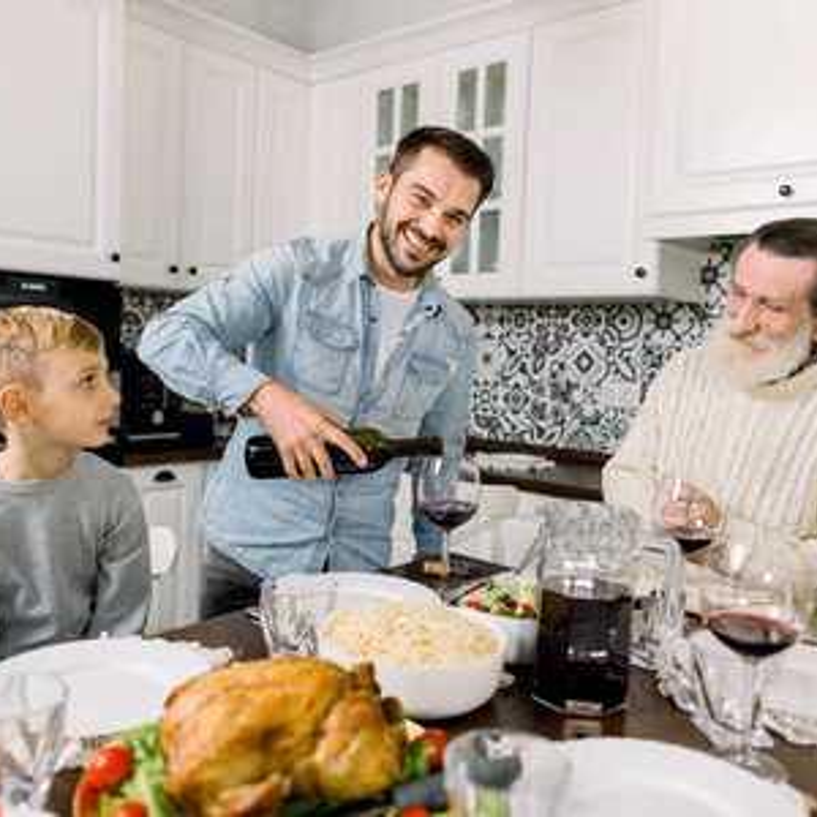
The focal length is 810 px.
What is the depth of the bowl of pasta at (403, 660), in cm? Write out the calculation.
Endpoints: (319, 651), (504, 668)
Actual size ≈ 20.5 cm
Size in pixels = √((504 − 319)² + (668 − 651)²) = 186 px
Depth = focal length × actual size ÷ size in pixels = 810 × 20.5 ÷ 186 = 89.3 cm
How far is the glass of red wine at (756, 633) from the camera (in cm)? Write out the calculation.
Endpoints: (763, 532), (737, 765)
Actual size ≈ 24.8 cm
Size in pixels = √((763 − 737)² + (765 − 532)²) = 234 px
Depth = focal length × actual size ÷ size in pixels = 810 × 24.8 ÷ 234 = 85.8 cm
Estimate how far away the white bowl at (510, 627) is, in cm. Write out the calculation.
Endpoints: (459, 607), (537, 626)
Actual size ≈ 10.5 cm
Size in pixels = √((537 − 459)² + (626 − 607)²) = 80 px
Depth = focal length × actual size ÷ size in pixels = 810 × 10.5 ÷ 80 = 106.3 cm
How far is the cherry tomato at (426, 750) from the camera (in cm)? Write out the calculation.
Endpoints: (426, 730), (426, 775)
Actual size ≈ 4.1 cm
Size in pixels = 775 − 730 = 45 px
Depth = focal length × actual size ÷ size in pixels = 810 × 4.1 ÷ 45 = 73.8 cm
